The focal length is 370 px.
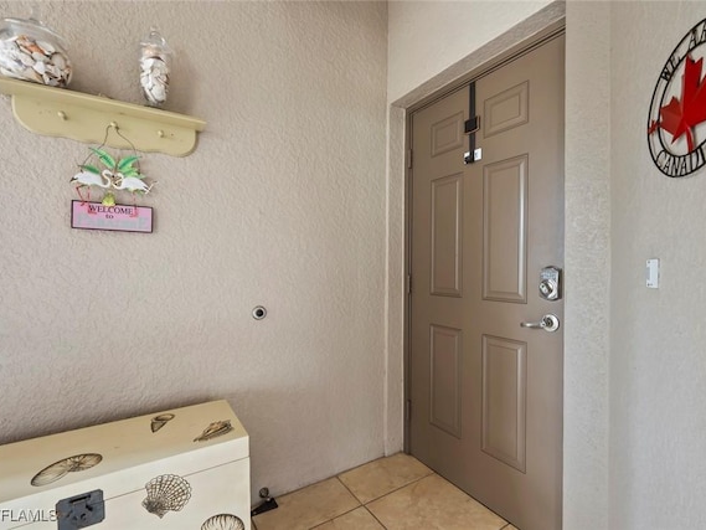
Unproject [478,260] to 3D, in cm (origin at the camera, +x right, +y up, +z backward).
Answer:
(61, 2, -176)

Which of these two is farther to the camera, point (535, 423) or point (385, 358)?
point (385, 358)

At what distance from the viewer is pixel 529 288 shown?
1.54 metres

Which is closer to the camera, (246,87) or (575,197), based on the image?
(575,197)

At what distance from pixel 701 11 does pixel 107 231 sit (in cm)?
202

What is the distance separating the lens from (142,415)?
4.95ft

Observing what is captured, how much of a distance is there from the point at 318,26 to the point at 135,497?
2.13m

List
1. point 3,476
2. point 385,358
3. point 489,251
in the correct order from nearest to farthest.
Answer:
point 3,476 → point 489,251 → point 385,358

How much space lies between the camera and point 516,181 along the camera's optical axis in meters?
1.59

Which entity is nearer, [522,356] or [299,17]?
[522,356]

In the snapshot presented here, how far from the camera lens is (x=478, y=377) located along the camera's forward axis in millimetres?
1770

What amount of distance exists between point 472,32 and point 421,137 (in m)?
0.58

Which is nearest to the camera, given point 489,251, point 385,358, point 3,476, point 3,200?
point 3,476

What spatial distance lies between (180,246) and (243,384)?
687 mm

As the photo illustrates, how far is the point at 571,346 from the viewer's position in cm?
128

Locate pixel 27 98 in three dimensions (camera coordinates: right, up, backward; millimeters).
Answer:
(-1118, 573, -1315)

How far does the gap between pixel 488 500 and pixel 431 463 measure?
1.27 feet

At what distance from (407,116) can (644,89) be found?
4.26 ft

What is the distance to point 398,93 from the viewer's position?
2067 mm

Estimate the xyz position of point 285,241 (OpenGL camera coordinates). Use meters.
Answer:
(-0.33, 0.12, -1.83)

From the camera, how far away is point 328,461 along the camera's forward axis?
77.8 inches

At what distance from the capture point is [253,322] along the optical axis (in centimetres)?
176

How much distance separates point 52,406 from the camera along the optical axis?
1389 mm
